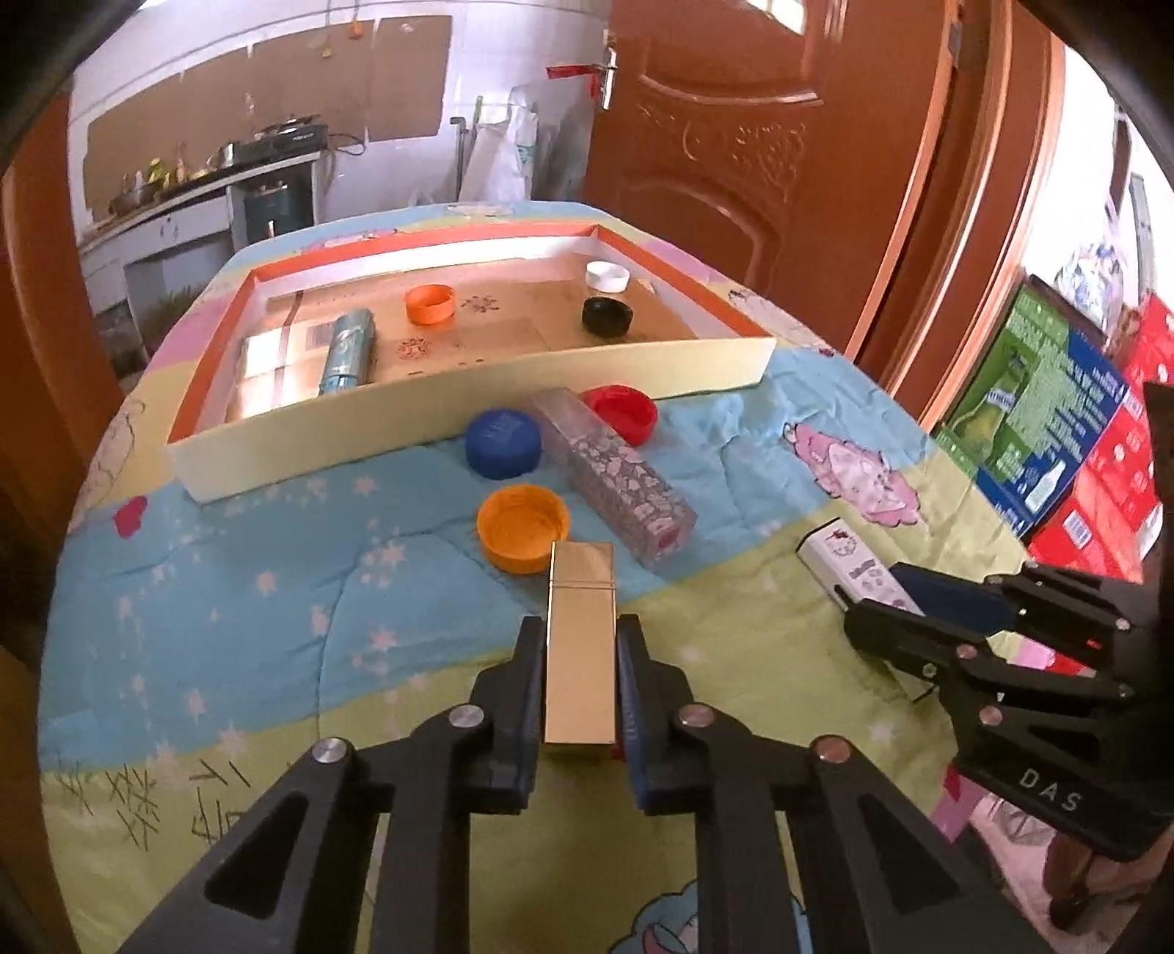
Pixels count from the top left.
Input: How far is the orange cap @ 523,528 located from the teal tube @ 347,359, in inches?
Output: 5.1
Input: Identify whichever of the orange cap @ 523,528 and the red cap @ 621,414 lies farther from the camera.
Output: red cap
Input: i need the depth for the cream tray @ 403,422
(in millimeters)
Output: 163
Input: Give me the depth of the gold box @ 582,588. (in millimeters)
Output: 119
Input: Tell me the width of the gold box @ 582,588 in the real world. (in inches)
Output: 0.7
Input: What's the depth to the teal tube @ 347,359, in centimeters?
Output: 18.7
